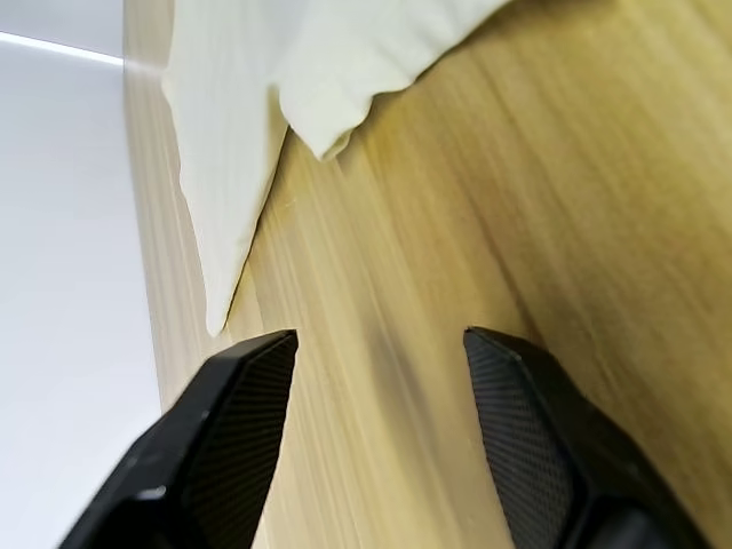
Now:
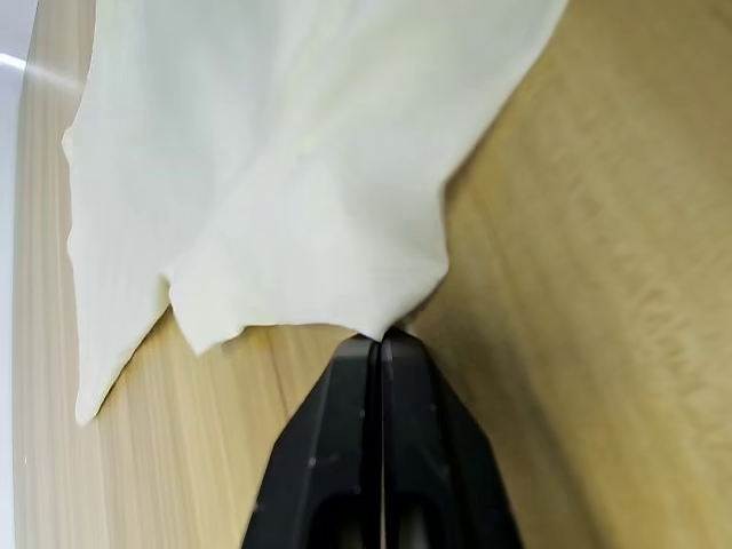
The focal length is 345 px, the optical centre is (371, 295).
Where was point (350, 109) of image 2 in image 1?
out of view
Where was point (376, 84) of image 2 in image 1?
out of view
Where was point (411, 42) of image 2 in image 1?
out of view
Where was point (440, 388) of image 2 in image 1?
on the gripper
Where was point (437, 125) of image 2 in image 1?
out of view
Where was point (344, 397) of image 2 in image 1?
on the gripper
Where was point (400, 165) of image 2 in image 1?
out of view
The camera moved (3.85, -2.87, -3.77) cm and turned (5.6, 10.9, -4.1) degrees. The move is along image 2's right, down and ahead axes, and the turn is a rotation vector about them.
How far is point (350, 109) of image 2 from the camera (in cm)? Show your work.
In image 1: out of view, so can't triangulate
Depth ≈ 10.3 cm
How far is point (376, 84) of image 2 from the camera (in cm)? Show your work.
In image 1: out of view, so can't triangulate
Depth ≈ 9.6 cm
